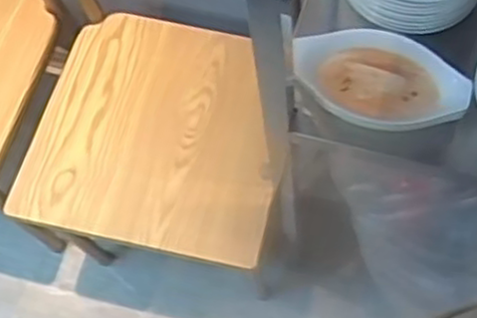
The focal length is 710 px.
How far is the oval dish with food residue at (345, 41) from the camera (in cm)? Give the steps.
Edge pixels: (296, 79), (469, 79)
True size ≈ 19.7 cm
Apparent size = 469 - 296 = 173 px
Distance from the camera = focal length × true size / apparent size = 710 × 19.7 / 173 = 80.8 cm
